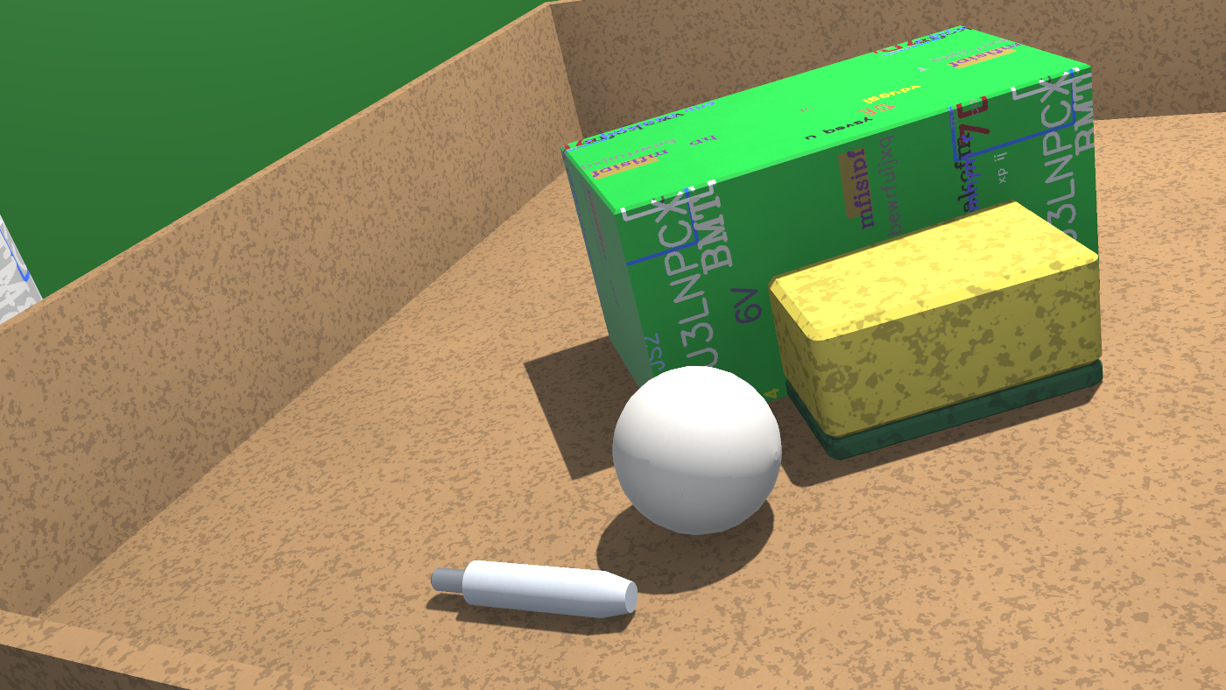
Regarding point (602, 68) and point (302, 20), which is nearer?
point (602, 68)

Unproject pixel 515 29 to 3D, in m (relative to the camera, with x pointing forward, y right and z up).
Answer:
(0.506, -0.043, 0.138)

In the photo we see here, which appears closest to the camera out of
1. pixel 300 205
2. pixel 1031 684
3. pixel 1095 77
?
pixel 1031 684

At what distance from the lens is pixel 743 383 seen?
0.270 m

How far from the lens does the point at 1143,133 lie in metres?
0.430

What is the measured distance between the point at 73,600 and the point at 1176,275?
12.70 inches

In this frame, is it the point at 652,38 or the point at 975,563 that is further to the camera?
the point at 652,38

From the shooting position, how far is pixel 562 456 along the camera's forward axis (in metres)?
0.324

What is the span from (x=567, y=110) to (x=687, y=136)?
227mm

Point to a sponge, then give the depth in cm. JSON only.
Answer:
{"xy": [938, 328], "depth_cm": 28.0}

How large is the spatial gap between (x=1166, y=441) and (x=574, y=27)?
13.48 inches

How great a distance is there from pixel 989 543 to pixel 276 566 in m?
0.181

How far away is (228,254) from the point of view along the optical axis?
0.368m

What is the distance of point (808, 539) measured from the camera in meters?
0.268

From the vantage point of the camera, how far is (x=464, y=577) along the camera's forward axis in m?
0.269

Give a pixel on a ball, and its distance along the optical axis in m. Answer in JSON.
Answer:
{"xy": [697, 450], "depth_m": 0.255}

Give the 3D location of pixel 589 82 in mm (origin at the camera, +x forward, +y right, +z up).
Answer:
(542, -11, 122)

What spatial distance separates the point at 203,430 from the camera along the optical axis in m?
0.361

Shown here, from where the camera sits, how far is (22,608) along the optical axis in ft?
1.015
